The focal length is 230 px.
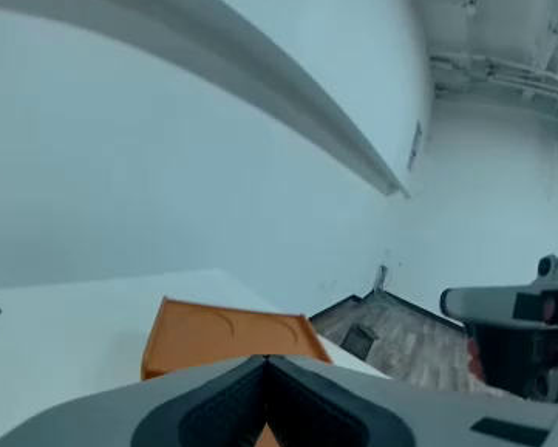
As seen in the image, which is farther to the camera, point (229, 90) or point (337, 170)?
point (337, 170)

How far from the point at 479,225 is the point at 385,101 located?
2.29 metres

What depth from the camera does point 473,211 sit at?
255.3 centimetres

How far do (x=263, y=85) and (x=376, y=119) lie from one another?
0.86 metres

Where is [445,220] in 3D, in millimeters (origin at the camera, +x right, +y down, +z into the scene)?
(2192, -69, 2738)

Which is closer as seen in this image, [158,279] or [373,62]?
[158,279]

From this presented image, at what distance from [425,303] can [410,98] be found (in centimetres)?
252.6

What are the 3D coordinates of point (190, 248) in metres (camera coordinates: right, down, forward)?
(-0.321, 0.088, 0.809)

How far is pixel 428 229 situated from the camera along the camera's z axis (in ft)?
9.34

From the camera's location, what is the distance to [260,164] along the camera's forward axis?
3.166 feet

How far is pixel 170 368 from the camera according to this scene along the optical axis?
0.21 m

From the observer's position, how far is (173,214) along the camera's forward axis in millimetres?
721

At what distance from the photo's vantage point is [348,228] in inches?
75.17

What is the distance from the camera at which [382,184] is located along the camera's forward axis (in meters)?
2.30

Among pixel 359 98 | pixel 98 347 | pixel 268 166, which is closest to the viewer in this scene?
pixel 98 347

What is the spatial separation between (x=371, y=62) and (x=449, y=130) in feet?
8.01

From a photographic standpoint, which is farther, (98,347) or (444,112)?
(444,112)

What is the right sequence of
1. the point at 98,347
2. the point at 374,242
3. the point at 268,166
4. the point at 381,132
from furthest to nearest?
the point at 374,242 → the point at 381,132 → the point at 268,166 → the point at 98,347

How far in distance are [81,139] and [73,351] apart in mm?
491

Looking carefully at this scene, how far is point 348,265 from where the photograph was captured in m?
2.19

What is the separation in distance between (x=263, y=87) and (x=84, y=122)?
2.118 ft

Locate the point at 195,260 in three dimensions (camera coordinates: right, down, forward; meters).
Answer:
(-0.316, 0.139, 0.840)

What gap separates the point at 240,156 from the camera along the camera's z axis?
0.87 meters
